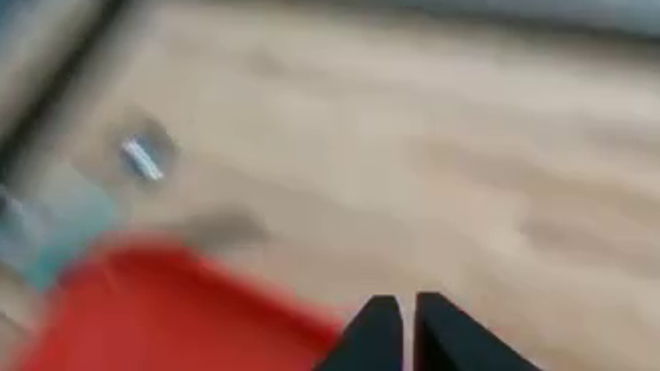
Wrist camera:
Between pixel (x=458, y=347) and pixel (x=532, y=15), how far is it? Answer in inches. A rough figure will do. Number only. 20
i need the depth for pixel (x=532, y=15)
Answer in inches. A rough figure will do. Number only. 22
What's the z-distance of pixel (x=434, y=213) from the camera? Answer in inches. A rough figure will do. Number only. 20
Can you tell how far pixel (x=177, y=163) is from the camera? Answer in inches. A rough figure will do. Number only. 24
